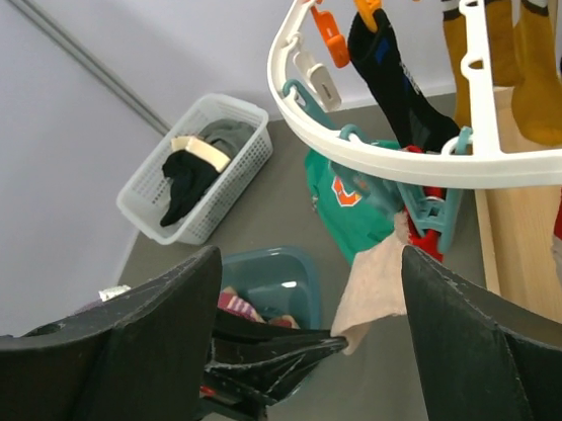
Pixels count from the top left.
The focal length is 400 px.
1. If the mustard sock located at [547, 117] were pushed straight away from the black sock located at [416, 122], which way would it move from the camera's view, left or right?
right
2. Which way, right or left in the image, would the black sock located at [416, 122] be shoved if the mustard sock located at [547, 117] were pushed straight into it?
left
